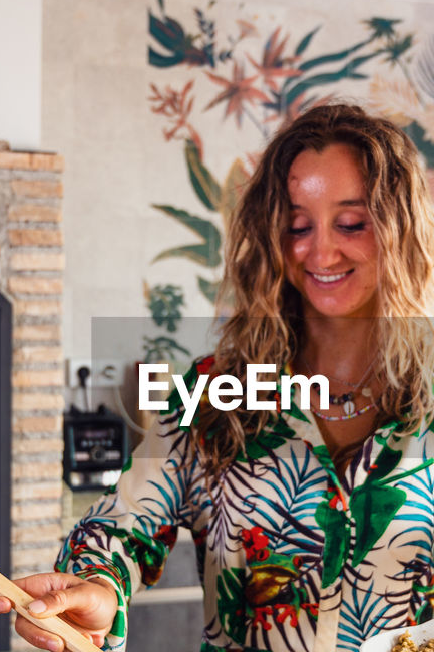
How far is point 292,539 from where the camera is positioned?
1389mm

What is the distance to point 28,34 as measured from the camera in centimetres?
248

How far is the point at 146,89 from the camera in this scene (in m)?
3.07

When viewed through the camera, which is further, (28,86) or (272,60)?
(272,60)

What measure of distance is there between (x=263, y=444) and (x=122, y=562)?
269 mm

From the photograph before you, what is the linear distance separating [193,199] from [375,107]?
0.68 m

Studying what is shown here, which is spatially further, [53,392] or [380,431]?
[53,392]

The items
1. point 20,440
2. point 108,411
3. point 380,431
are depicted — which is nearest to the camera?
point 380,431

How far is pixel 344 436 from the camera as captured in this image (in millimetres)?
1463

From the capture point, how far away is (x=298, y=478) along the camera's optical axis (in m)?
1.40

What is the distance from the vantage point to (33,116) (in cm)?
249

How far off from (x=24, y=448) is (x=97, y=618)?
4.36 ft

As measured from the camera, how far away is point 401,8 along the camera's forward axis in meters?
3.31

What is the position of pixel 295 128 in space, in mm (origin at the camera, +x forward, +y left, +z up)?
(1475, -114, 287)

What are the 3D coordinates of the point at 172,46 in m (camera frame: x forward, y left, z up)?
(3.09, 0.13, 0.85)

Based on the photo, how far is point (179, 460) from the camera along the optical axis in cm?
144

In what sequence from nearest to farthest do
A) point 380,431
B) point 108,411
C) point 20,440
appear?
1. point 380,431
2. point 20,440
3. point 108,411

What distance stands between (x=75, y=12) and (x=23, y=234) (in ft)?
3.04

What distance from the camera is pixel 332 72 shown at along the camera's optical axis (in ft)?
10.7

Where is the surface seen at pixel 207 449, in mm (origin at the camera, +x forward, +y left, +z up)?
(1437, 13, -180)

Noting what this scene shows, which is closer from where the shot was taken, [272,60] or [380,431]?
[380,431]

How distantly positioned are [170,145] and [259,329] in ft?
5.65

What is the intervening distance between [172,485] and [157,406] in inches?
60.9
